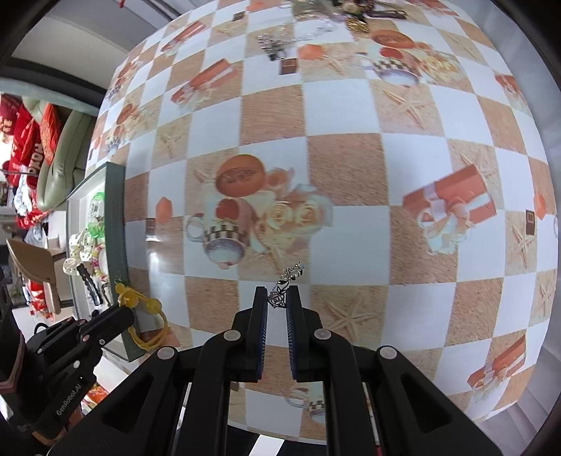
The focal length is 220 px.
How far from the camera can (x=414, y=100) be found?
0.14 m

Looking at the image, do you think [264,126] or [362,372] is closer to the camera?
[362,372]

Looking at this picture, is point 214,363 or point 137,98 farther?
point 137,98

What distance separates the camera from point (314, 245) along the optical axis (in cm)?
17.6

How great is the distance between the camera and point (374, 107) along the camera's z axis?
0.15 meters

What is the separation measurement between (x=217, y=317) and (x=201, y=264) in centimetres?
5.8

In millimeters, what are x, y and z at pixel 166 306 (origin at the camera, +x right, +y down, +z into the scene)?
(-133, 81, 232)

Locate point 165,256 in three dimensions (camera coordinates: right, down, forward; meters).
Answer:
(-0.128, 0.019, 0.229)

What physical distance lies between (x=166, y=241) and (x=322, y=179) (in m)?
0.18

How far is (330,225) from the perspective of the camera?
0.563ft

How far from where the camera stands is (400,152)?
15.0cm

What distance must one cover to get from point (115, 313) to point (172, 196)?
0.471ft

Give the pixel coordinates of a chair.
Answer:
(35,266)

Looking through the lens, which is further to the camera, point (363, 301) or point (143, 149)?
point (143, 149)

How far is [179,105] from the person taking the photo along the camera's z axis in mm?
224

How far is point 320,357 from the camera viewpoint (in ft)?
0.24

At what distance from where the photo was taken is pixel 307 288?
0.585 ft

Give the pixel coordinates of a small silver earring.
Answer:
[286,286]

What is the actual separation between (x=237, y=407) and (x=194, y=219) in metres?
0.23
